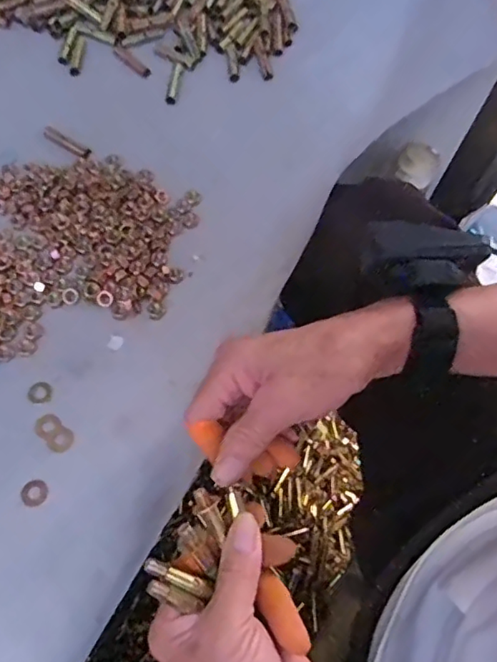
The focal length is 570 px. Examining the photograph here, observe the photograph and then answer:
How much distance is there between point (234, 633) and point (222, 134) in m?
0.41

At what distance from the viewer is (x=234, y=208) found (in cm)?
48.3

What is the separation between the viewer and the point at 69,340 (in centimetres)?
40.7

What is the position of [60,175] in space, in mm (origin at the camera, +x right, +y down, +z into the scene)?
(-159, -130, 471)

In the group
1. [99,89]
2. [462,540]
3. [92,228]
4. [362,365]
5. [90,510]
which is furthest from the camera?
[99,89]

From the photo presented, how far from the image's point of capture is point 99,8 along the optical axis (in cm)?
55.5

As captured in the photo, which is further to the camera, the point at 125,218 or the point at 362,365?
the point at 125,218

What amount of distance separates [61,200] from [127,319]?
125 mm

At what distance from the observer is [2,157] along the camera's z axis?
48.0 cm

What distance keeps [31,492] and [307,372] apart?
198 mm

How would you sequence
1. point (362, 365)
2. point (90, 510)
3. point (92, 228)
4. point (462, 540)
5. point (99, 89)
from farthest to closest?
point (99, 89) → point (92, 228) → point (462, 540) → point (90, 510) → point (362, 365)

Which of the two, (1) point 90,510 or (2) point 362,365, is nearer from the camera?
(2) point 362,365

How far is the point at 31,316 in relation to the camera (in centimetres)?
41.2

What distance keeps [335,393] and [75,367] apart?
0.19 metres

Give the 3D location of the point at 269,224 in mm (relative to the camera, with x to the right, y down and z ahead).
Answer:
(17, -91, 494)

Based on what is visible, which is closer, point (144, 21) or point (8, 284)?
point (8, 284)

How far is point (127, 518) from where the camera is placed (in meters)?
0.36

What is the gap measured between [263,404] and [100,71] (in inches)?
15.40

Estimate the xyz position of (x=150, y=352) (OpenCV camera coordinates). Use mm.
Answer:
(-72, 16, 410)

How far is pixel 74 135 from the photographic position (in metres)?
0.49

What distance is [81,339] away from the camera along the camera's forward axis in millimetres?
408

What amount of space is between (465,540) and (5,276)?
0.39 m

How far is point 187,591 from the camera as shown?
298 millimetres
